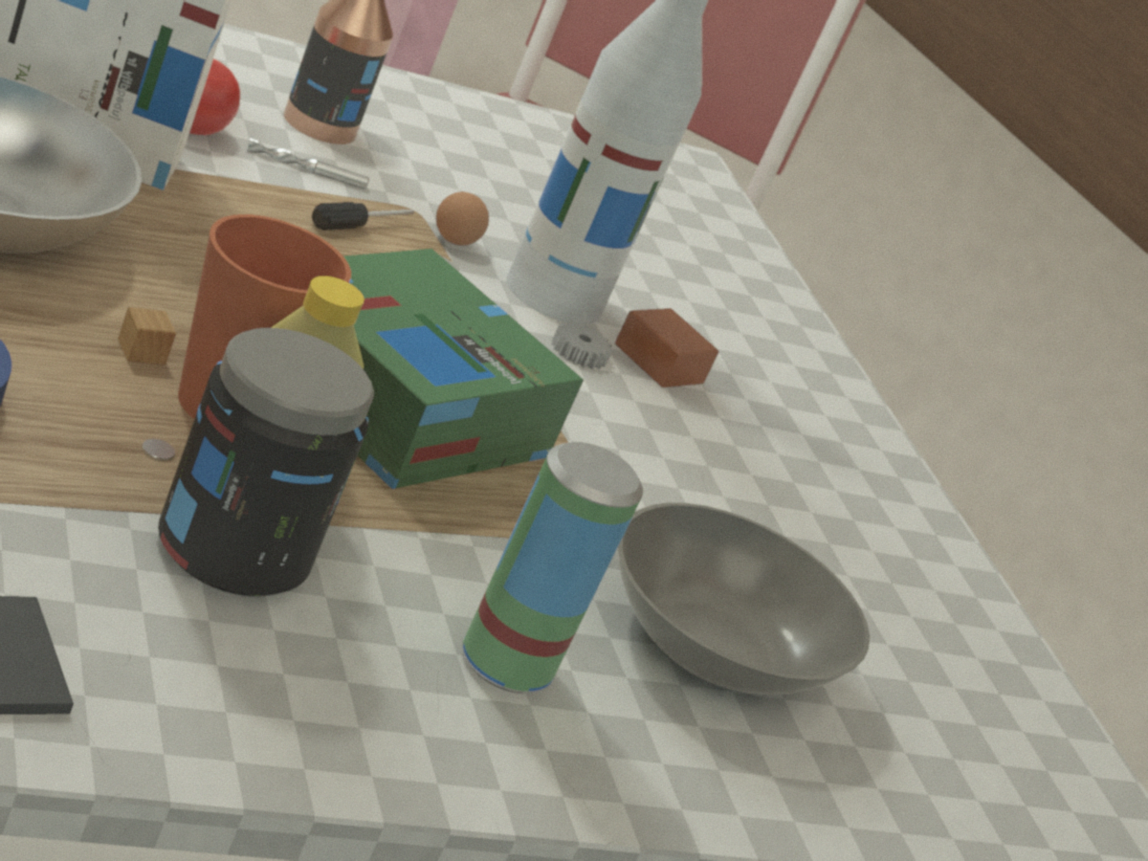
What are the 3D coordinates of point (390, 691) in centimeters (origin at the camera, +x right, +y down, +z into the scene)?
(-9.4, 13.4, 106.2)

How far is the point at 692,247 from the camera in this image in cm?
171.0

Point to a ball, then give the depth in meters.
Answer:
(462, 218), 1.512 meters

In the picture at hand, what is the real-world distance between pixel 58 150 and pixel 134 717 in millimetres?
516

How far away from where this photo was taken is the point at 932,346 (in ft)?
13.497

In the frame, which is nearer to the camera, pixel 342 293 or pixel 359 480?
pixel 342 293

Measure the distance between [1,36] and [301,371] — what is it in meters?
0.470

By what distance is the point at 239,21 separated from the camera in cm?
414.5

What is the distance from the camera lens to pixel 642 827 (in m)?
1.048

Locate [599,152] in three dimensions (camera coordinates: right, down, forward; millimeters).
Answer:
(18, -193, 1438)

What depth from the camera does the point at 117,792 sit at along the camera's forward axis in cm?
92.6

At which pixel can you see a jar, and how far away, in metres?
(266, 462), 1.032 metres

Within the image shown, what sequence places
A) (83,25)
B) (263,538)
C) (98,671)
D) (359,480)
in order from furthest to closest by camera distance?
(83,25) → (359,480) → (263,538) → (98,671)

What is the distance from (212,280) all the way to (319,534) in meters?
0.174

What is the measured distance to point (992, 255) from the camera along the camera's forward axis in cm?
470.5

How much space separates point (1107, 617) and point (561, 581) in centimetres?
253.6

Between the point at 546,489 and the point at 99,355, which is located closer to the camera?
the point at 546,489

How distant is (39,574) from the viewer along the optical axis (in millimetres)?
1032

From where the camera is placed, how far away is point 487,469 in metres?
1.281
